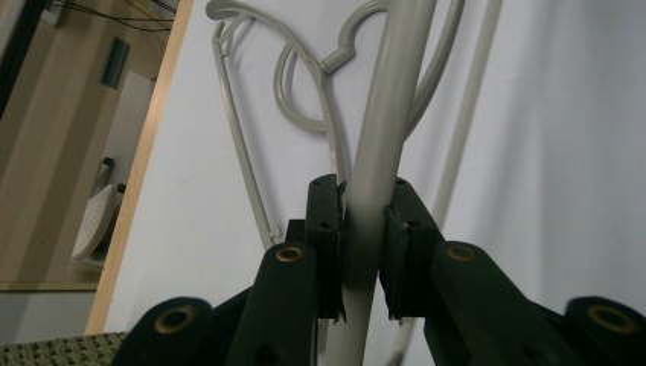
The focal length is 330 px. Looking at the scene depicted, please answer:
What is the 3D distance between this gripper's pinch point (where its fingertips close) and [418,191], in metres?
0.117

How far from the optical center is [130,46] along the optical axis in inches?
56.42

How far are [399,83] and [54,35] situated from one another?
5.249ft

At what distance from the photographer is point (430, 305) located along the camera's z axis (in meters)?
0.070

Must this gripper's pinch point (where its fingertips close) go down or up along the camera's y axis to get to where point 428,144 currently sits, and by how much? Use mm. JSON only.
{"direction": "up", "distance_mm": 33}

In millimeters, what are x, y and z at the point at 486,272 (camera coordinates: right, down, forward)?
(32, 18, 65)

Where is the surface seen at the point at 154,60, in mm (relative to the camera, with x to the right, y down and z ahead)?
(-916, -661, 1778)

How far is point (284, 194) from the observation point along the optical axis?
0.937 ft

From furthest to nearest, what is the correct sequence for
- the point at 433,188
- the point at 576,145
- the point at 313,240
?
the point at 433,188
the point at 576,145
the point at 313,240

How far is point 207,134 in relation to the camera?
0.378m

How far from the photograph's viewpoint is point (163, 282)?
35.0 cm

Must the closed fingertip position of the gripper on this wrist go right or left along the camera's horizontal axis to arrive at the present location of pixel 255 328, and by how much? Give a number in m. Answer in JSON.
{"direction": "left", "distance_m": 0.020}

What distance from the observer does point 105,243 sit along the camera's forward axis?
1.698 m

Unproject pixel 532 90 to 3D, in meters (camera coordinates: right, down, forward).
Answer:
(0.123, -0.054, 0.193)

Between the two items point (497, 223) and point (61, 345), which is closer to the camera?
point (497, 223)

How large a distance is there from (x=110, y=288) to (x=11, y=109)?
107.4 centimetres

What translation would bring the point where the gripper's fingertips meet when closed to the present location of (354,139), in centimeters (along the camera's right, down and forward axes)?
(1.4, -4.1, 14.4)

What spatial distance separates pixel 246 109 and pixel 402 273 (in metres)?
0.308

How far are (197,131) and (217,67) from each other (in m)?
0.078

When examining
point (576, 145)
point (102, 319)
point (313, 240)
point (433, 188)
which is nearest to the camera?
point (313, 240)

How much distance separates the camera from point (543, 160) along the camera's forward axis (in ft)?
0.593

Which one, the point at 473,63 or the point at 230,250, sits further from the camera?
the point at 230,250

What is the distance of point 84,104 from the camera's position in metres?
1.277

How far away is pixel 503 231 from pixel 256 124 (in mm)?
240

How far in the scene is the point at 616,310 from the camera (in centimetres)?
5.7

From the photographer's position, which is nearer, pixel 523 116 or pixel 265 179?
pixel 523 116

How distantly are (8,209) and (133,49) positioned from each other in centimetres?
79.1
